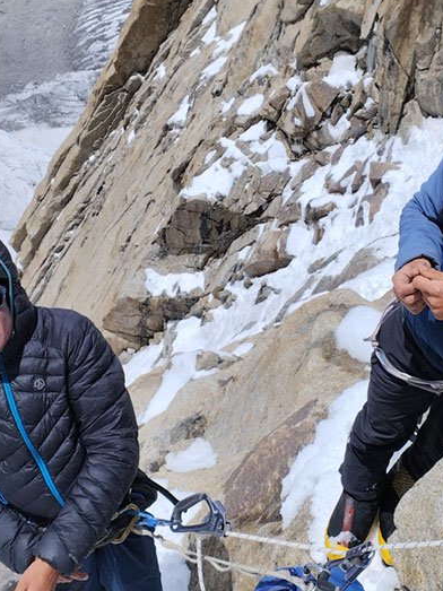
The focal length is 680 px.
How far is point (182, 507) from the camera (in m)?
2.600
